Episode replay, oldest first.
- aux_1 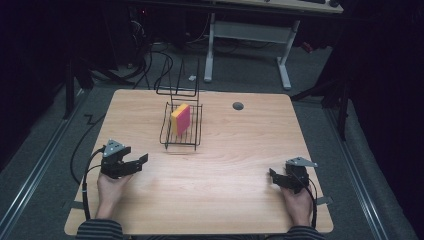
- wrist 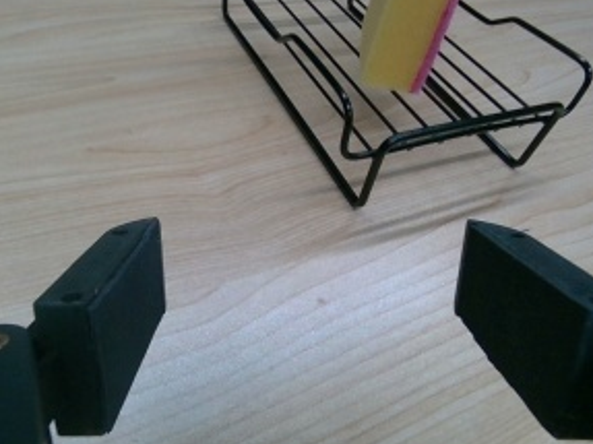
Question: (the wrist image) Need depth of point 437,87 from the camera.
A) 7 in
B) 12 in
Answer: B

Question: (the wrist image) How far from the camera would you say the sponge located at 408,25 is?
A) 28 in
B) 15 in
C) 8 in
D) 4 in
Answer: C

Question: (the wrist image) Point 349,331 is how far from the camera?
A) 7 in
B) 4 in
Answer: A

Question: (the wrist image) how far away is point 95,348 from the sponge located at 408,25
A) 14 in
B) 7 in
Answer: B

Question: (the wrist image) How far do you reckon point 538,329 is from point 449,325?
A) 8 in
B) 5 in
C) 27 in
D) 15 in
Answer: B

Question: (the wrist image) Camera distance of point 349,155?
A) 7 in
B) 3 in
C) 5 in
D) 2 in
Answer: A

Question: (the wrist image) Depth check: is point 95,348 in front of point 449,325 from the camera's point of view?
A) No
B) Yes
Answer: B

